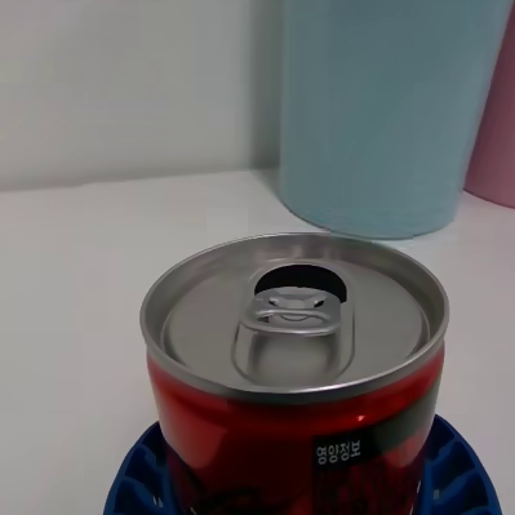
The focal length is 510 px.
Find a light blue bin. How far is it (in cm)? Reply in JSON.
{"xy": [396, 12], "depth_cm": 29.0}
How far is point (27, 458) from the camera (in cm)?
20.6
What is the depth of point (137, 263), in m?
0.335
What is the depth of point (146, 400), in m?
0.237
